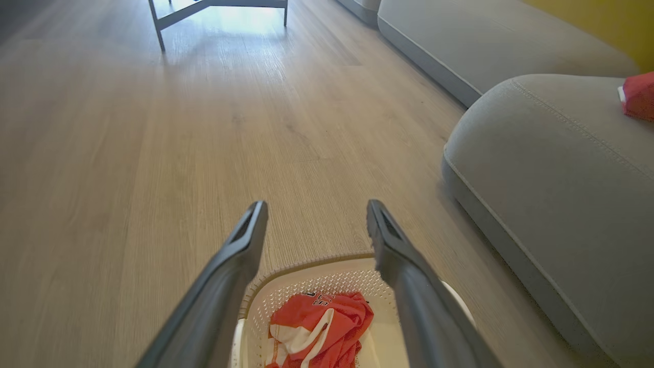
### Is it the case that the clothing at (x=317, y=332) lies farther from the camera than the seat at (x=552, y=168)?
no

